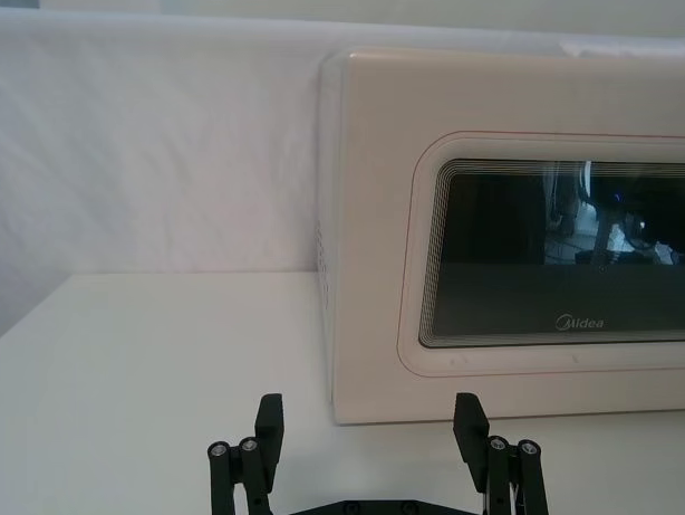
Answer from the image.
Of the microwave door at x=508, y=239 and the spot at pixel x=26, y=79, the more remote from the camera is the spot at pixel x=26, y=79.
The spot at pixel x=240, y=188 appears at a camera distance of fifty-three centimetres.
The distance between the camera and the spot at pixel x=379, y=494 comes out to twenty-seven centimetres.
